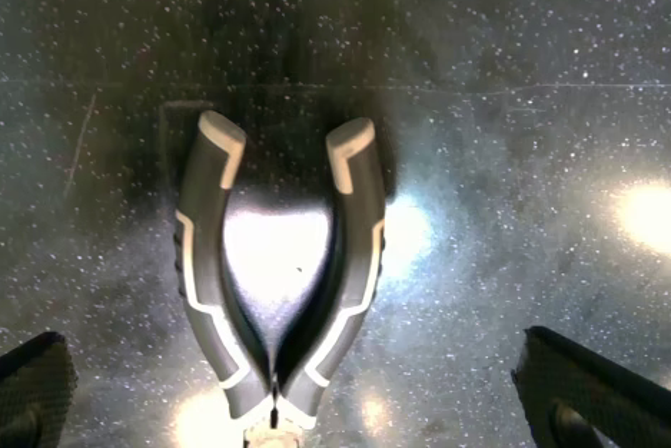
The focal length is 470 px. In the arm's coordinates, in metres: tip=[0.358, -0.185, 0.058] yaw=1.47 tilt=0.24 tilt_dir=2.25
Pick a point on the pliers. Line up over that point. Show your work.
Pliers: at (209, 256)
Where the gripper would land: (268, 264)
Error right in the image ≈ -0.017 m
Error up in the image ≈ 0.010 m
Image right, in the arm's axes = (cos(yaw), sin(yaw)) = (cos(1.47), sin(1.47)) = (0.101, 0.995)
Image up, in the arm's axes = (-sin(yaw), cos(yaw)) = (-0.995, 0.101)
Move = error right · image right + error up · image up = -0.017 · (0.101, 0.995) + 0.010 · (-0.995, 0.101) = (-0.012, -0.016) m
Goal = tip + move = (0.358, -0.185) + (-0.012, -0.016) = (0.346, -0.201) m
Distance to move = √((-0.012)² + (-0.016)²) = 0.02000 m
Lined up before the move (within 0.02 m)? 0.02000 ≥ 0.02, so no
